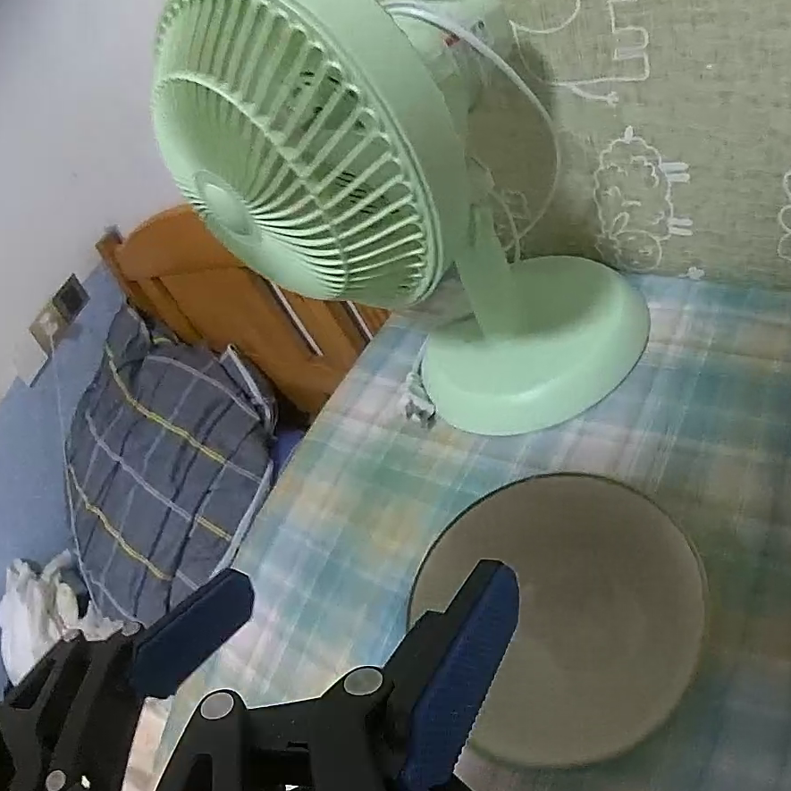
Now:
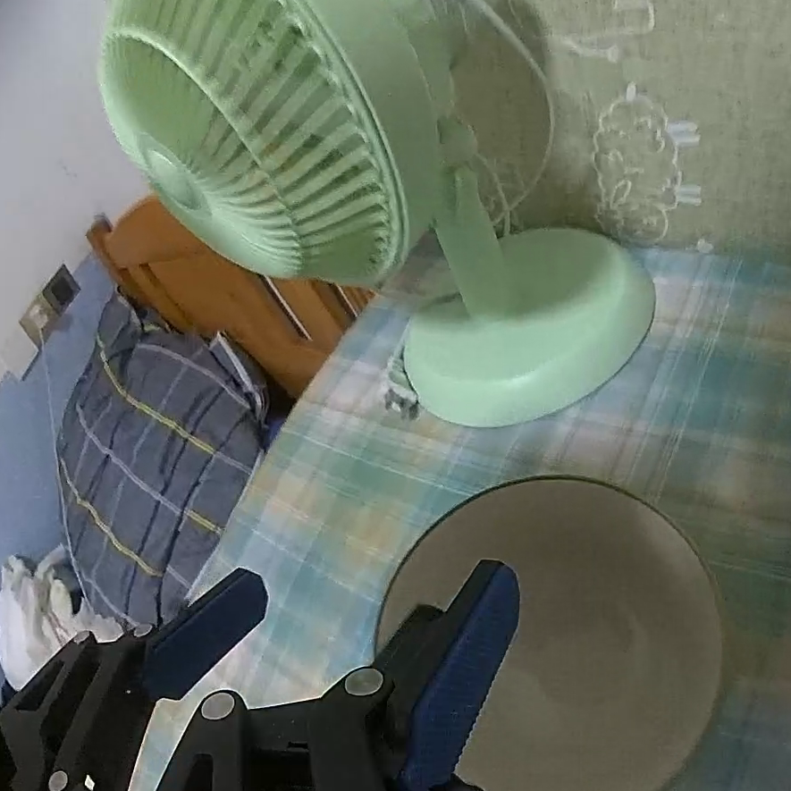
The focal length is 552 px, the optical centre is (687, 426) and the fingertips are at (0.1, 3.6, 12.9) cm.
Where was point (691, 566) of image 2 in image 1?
[682, 553]
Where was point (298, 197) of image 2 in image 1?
[348, 232]
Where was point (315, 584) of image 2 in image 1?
[341, 577]
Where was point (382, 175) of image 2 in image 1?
[422, 216]
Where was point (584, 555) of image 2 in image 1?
[589, 541]
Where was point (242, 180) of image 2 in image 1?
[295, 213]
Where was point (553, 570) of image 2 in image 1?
[560, 556]
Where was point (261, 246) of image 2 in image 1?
[307, 272]
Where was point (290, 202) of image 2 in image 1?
[338, 235]
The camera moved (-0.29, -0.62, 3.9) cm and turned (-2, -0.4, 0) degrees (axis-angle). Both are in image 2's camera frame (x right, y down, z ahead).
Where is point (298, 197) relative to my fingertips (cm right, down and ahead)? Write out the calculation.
Match in image 1: (348, 232)
Lens distortion: too large to triangulate
Estimated depth ≈ 13.7 cm
Right of the camera ≈ -12.8 cm
Down from the camera ≈ -7.6 cm
From the fingertips = (right, down, depth) − fingertips = (-12.8, -7.6, 13.7) − (0.1, 3.6, 12.9) = (-12.9, -11.2, 0.8) cm
Between the fingers? no
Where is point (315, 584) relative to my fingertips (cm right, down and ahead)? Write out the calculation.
Match in image 1: (341, 577)
Lens distortion: too large to triangulate
Estimated depth ≈ 25.2 cm
Right of the camera ≈ -21.1 cm
Down from the camera ≈ 9.0 cm
From the fingertips = (right, down, depth) − fingertips = (-21.1, 9.0, 25.2) − (0.1, 3.6, 12.9) = (-21.2, 5.4, 12.3) cm
Between the fingers? no
